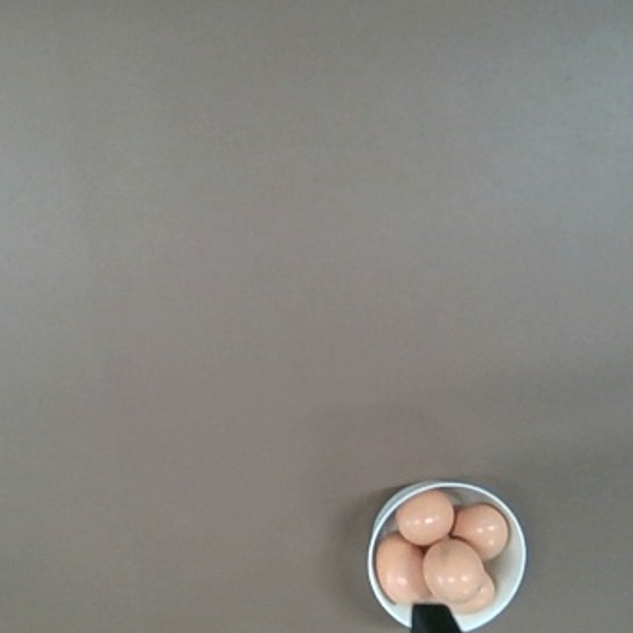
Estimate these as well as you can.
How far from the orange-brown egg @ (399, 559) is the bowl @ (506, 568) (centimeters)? 8.0 centimeters.
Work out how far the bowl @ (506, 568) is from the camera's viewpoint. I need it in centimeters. 53.6 centimeters.
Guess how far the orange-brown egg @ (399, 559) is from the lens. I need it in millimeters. 534 millimeters.
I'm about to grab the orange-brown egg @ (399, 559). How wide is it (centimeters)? 3.5 centimeters.
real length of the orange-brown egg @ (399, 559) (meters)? 0.049 meters.
